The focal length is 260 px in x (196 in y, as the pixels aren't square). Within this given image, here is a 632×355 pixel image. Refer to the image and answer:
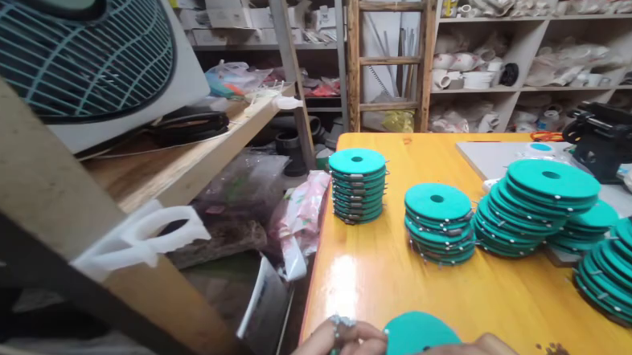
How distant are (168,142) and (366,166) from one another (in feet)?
0.748

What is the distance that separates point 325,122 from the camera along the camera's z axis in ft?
4.757

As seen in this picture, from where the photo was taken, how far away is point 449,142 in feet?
2.013

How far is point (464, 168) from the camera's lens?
1.665ft

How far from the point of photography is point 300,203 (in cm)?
49.2

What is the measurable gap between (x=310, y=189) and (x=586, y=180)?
0.405m

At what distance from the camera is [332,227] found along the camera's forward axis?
41.5cm

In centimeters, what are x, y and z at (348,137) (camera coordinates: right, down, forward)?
(9.0, -14.7, 69.8)

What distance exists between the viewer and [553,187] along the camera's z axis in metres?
0.224

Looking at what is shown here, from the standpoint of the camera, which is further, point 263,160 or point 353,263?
point 263,160

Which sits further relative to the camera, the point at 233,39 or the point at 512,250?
the point at 233,39

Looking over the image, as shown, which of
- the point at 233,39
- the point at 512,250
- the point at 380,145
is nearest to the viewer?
the point at 512,250

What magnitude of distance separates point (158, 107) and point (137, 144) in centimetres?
5.8

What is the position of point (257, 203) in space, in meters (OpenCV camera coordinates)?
(-0.116, 0.068, 0.578)

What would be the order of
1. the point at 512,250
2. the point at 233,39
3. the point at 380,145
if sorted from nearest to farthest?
1. the point at 512,250
2. the point at 380,145
3. the point at 233,39

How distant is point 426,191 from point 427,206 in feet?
0.106

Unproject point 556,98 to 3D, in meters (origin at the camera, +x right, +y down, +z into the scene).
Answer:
(1.587, -0.674, 1.392)

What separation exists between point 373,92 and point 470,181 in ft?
3.708

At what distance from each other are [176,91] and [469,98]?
164.1 cm

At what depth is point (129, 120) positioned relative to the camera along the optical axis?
0.866 feet

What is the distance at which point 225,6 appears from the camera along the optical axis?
3.095 feet

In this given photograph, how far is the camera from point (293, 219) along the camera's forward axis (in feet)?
1.505
